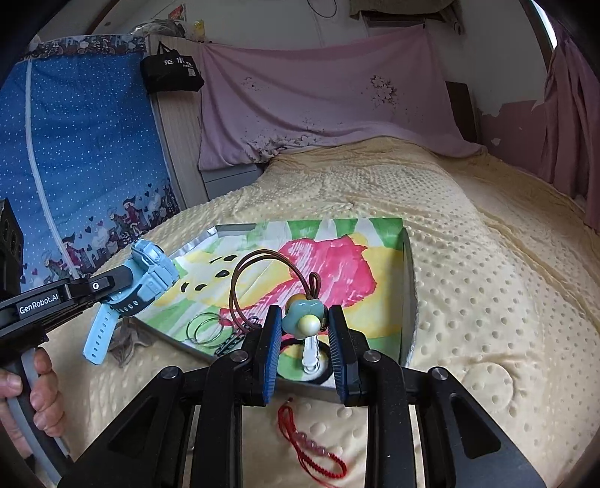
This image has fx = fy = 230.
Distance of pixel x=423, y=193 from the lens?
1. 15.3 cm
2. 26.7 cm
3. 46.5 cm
3
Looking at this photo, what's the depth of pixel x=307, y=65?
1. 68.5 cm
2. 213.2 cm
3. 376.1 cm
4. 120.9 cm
4
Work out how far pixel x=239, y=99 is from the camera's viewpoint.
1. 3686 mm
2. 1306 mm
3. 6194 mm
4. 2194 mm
2
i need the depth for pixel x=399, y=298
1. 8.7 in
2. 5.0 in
1
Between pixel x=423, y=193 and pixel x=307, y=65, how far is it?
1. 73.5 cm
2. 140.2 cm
2
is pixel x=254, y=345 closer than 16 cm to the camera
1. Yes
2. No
1
